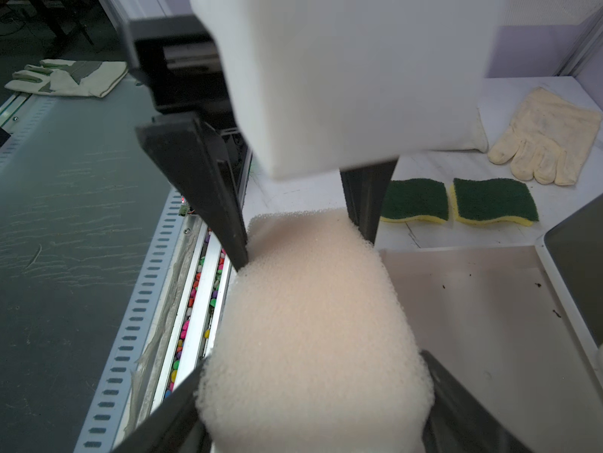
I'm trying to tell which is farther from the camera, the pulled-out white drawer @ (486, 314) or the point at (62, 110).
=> The point at (62, 110)
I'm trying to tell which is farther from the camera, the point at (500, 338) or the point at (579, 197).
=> The point at (579, 197)
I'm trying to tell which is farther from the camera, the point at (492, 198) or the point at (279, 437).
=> The point at (492, 198)
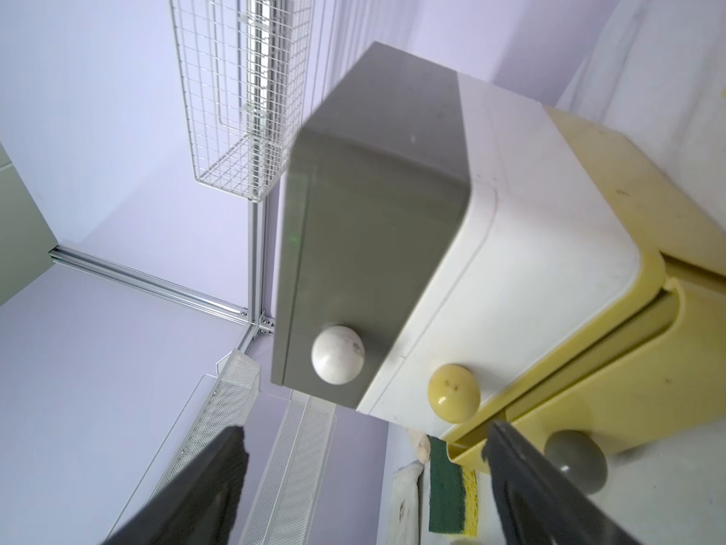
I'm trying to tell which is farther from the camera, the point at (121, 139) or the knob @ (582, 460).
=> The point at (121, 139)
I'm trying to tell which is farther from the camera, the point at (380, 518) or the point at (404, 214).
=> The point at (380, 518)
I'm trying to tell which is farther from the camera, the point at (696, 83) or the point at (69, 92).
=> The point at (69, 92)
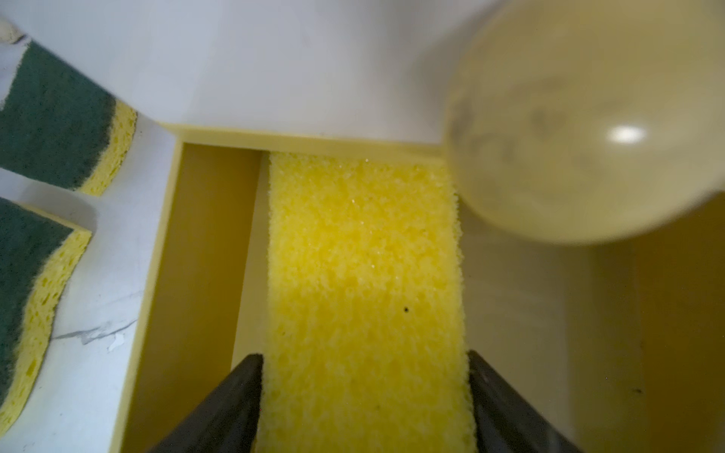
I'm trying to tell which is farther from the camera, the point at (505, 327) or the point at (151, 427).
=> The point at (505, 327)
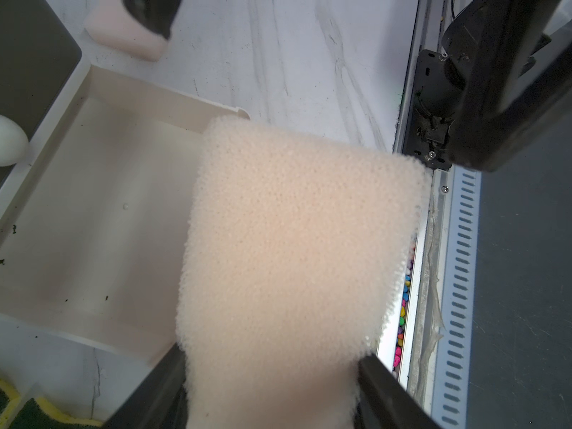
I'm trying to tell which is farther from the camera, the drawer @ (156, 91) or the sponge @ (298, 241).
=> The drawer
